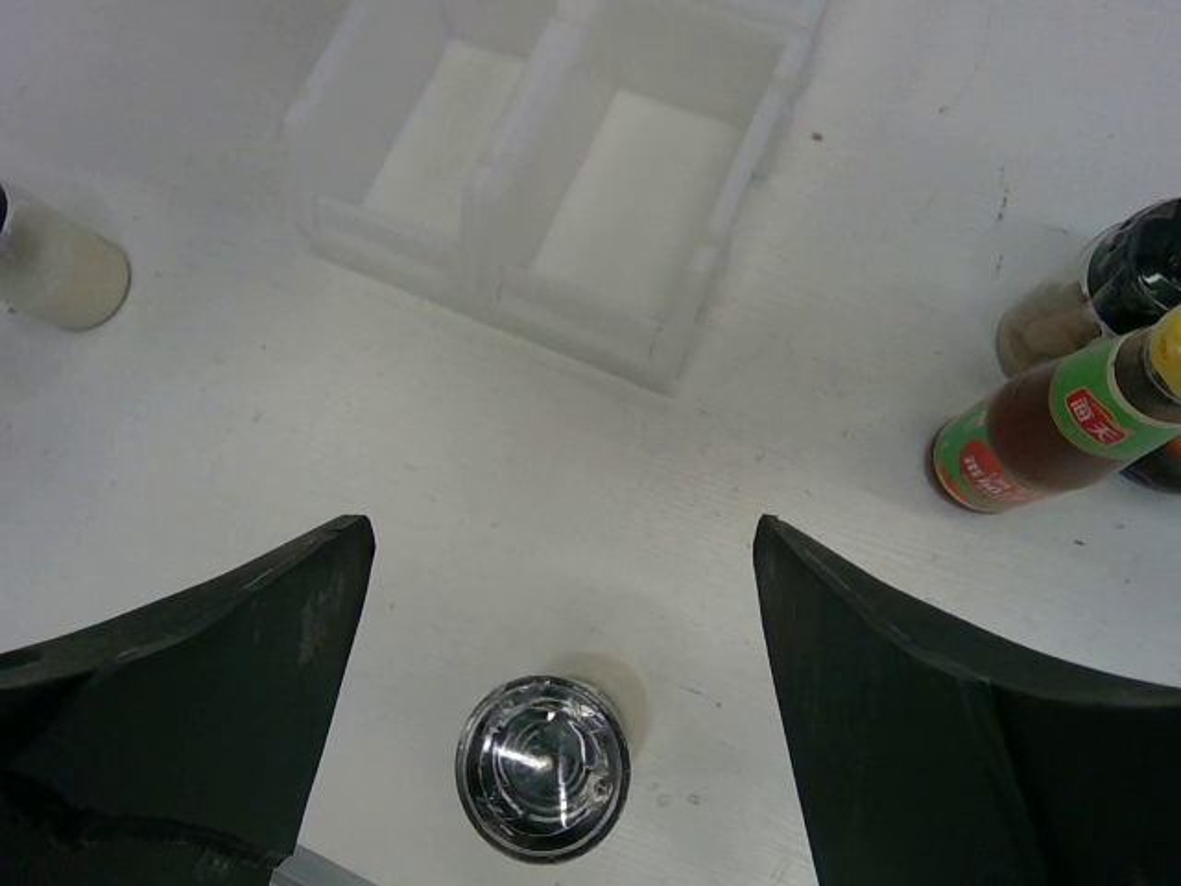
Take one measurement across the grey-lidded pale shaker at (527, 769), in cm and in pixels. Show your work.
Physical span ≈ 6.2 cm
Edge pixels: (454, 769), (630, 769)
Span in the image = 630 - 454 = 176 px
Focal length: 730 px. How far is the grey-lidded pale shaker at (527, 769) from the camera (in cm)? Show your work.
Depth = focal length * physical span / span in the image = 730 * 6.2 / 176 = 25.7 cm
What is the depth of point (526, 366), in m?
0.422
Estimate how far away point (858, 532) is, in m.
0.380
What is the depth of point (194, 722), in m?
0.085
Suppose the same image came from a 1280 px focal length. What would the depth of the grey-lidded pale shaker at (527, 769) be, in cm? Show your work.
Depth = focal length * physical span / span in the image = 1280 * 6.2 / 176 = 45.1 cm
